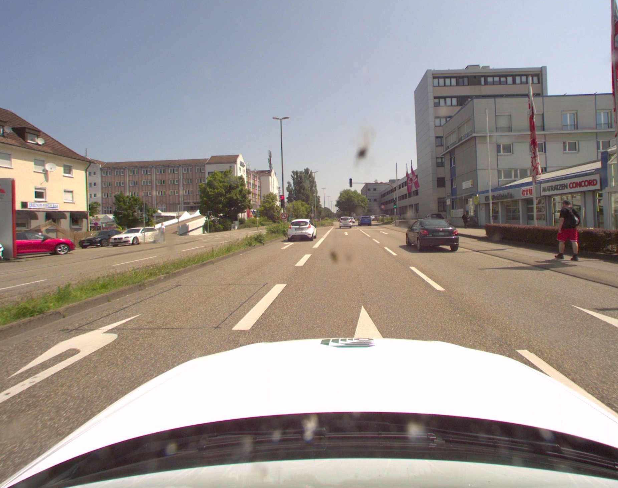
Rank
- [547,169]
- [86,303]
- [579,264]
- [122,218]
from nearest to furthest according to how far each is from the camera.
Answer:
[86,303]
[579,264]
[547,169]
[122,218]

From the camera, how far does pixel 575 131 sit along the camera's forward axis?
31.3 meters

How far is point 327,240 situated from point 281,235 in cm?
525

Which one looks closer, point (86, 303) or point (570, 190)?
point (86, 303)

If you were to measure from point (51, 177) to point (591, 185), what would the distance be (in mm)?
47204

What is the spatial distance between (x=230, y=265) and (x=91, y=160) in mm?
38820

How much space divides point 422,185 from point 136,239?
4468cm

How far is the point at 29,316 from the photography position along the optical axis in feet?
17.5

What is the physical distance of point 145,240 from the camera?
29861 mm

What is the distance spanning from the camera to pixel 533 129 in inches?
483

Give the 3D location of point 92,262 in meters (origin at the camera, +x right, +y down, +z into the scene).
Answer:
(-10.16, 0.76, 16.76)

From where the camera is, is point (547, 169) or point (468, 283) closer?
point (468, 283)

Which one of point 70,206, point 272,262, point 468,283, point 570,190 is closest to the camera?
point 468,283

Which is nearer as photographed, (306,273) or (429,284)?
(429,284)

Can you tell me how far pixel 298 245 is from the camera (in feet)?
59.9

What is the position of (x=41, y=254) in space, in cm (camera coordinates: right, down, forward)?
(-1595, 50, 2157)

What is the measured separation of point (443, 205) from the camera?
50.1 metres

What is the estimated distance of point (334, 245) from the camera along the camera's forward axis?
17.3 meters

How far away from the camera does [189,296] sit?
6.85 metres

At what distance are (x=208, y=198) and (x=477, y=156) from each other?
41.4 metres

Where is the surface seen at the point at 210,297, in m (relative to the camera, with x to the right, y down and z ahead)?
(-1.86, 1.00, 6.66)

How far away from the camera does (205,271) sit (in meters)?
10.0

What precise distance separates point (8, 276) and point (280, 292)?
11.8m
